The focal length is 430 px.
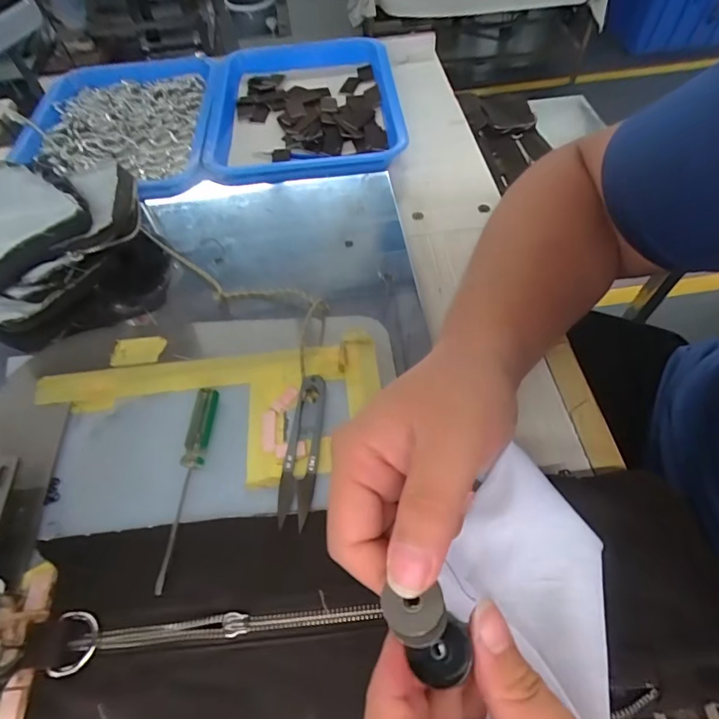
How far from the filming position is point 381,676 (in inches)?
6.14

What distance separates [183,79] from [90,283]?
0.371 meters

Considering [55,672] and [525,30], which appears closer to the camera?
[55,672]

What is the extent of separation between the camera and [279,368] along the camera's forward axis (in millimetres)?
330

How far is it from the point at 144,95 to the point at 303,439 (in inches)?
21.52

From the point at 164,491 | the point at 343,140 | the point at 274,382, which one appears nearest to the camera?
the point at 164,491

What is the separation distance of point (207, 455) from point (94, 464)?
0.253 feet

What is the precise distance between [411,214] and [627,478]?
0.304m

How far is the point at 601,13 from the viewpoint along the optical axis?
1.696 meters

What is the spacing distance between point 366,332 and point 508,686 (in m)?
0.237

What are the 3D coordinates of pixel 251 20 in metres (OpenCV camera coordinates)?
(-0.534, -1.670, 2.143)

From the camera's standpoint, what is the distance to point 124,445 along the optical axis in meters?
0.302

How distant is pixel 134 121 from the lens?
0.545m

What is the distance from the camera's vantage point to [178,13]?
2215mm

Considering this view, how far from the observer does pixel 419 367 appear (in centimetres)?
22.7

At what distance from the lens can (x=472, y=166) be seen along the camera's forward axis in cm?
47.9

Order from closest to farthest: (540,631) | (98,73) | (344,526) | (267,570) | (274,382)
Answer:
(344,526) → (540,631) → (267,570) → (274,382) → (98,73)

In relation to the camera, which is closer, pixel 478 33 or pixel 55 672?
pixel 55 672

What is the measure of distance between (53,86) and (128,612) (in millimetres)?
692

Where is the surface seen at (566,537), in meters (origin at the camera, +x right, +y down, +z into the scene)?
(0.112, 0.096, 0.234)

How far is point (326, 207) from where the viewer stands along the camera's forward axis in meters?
0.423

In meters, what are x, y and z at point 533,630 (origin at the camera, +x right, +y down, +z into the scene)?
(0.089, 0.138, 0.221)

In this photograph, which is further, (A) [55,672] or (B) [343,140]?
(B) [343,140]
